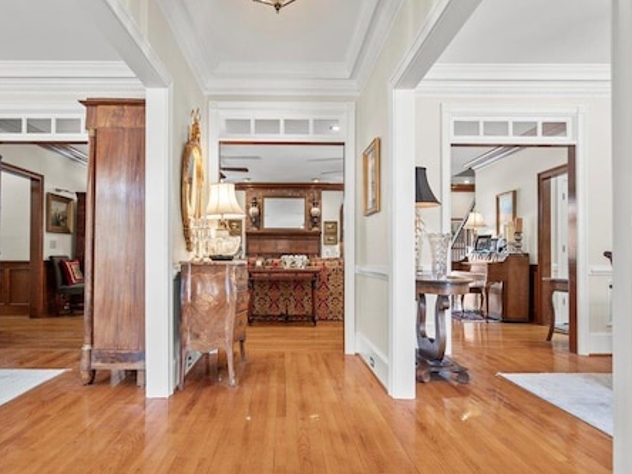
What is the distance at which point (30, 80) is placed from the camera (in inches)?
179

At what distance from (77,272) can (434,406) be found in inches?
263

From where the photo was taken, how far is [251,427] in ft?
8.18

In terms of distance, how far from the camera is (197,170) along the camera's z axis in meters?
3.97

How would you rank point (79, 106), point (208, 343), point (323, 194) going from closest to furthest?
point (208, 343), point (79, 106), point (323, 194)

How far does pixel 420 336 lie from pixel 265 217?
25.0ft

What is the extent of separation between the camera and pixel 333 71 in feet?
15.1

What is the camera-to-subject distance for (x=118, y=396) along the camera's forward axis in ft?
9.97

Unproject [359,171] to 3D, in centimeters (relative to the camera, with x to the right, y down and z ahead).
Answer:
(42, -65, 463)

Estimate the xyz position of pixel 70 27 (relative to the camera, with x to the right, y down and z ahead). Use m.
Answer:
(-2.03, -1.73, 3.73)

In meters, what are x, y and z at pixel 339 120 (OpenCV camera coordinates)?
(0.23, -1.19, 4.78)

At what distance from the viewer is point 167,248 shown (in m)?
3.09

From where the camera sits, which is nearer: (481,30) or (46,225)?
(481,30)

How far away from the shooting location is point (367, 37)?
3765 millimetres

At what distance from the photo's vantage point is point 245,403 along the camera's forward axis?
291 centimetres

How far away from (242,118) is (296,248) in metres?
6.70

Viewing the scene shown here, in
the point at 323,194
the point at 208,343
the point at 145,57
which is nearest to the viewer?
the point at 145,57

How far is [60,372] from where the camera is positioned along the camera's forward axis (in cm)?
365

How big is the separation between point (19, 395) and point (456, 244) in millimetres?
8399

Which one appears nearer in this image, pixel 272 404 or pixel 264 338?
pixel 272 404

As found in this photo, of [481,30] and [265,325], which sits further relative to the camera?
[265,325]

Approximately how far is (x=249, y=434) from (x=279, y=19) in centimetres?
303

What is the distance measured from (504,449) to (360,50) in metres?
3.21
